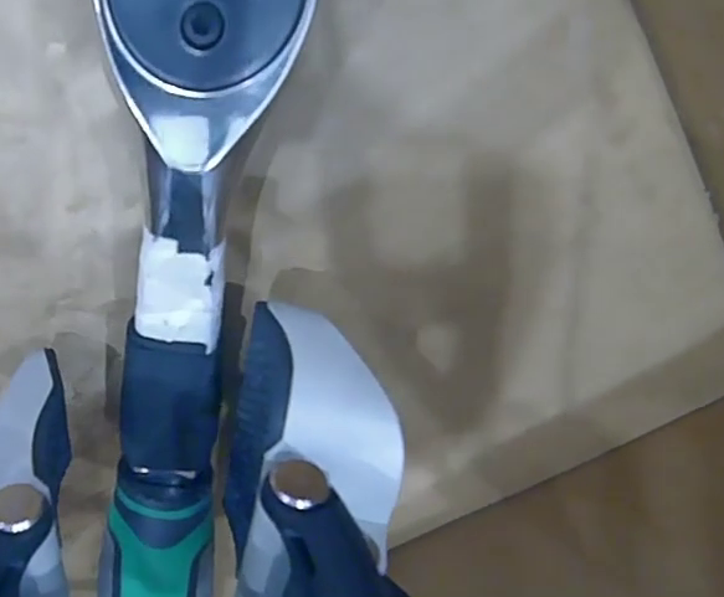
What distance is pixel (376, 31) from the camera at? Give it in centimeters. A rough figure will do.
11cm
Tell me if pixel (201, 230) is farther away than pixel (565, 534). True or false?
false
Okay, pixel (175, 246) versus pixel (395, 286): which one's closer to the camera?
pixel (175, 246)
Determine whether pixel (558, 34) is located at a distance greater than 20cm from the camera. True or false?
false
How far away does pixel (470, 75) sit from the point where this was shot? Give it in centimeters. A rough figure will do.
12cm
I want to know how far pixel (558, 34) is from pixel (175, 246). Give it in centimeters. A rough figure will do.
8cm
